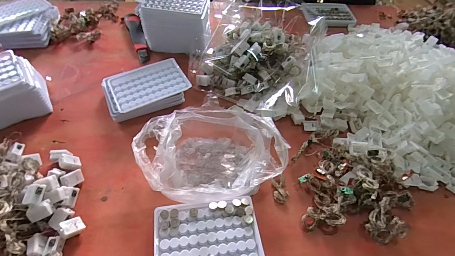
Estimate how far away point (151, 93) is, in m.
0.472
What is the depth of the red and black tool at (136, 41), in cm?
61.2
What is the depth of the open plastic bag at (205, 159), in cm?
40.5
